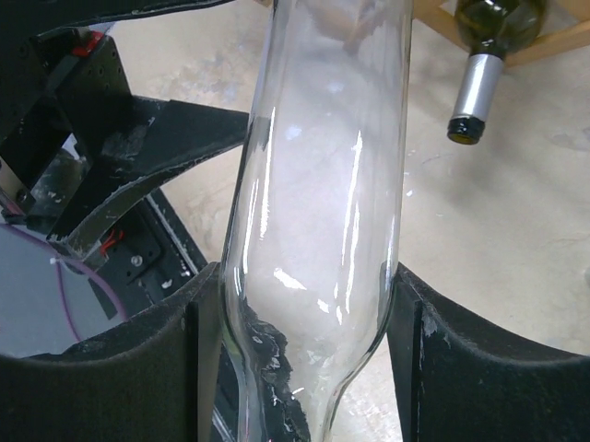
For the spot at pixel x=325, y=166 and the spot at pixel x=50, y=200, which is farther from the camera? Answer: I think the spot at pixel x=50, y=200.
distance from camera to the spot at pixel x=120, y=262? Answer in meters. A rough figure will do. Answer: About 0.52 meters from the camera.
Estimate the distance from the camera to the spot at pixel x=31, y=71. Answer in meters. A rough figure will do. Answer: I'd say 0.16 meters.
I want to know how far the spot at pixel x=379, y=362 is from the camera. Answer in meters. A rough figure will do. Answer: 0.40 meters, roughly.
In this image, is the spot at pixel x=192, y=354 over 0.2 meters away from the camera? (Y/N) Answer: N
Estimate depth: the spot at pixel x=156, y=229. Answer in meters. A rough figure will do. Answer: Roughly 0.51 meters from the viewpoint.
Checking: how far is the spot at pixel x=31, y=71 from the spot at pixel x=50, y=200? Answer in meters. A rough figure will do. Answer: 0.30 meters or so.
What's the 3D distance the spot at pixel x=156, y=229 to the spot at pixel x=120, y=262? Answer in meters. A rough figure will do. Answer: Somewhere around 0.06 meters.
